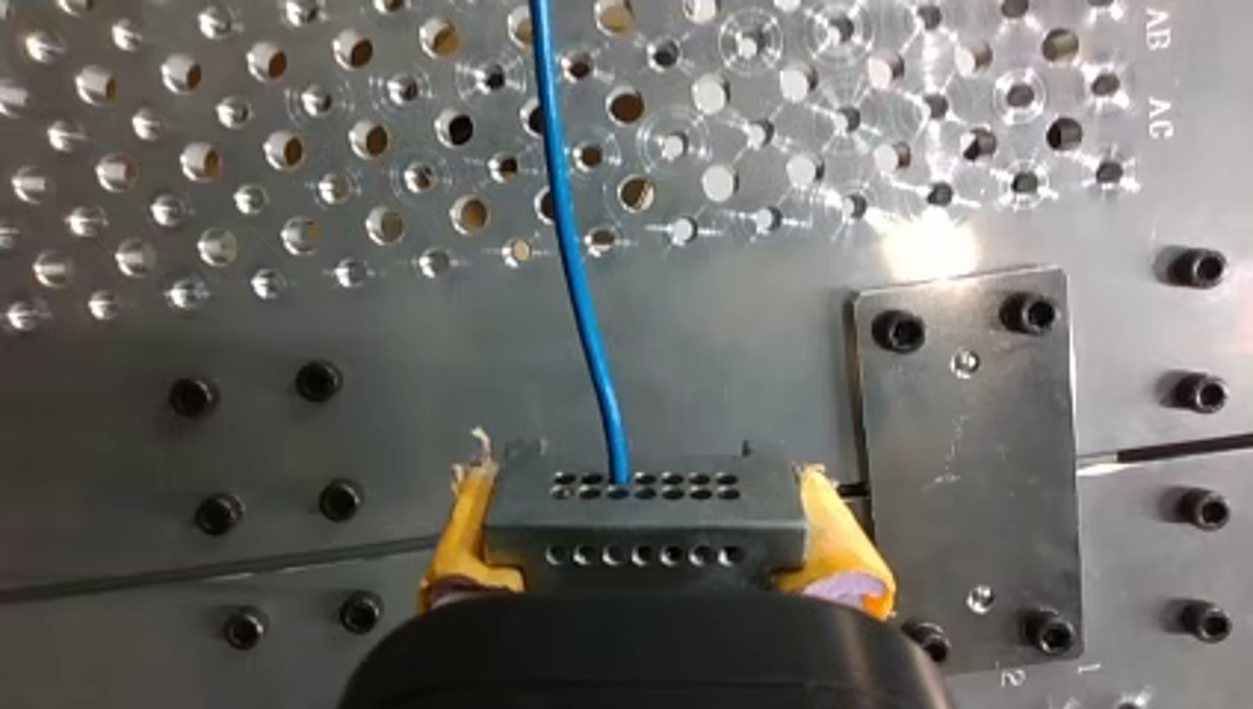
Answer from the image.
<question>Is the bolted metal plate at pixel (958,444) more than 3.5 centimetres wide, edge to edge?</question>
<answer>Yes</answer>
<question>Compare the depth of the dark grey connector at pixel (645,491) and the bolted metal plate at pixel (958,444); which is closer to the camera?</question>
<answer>The dark grey connector</answer>
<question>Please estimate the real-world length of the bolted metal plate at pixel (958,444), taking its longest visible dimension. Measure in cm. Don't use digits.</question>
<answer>Ten centimetres</answer>
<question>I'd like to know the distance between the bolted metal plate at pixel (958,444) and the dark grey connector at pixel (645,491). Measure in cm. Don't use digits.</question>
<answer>Thirteen centimetres</answer>
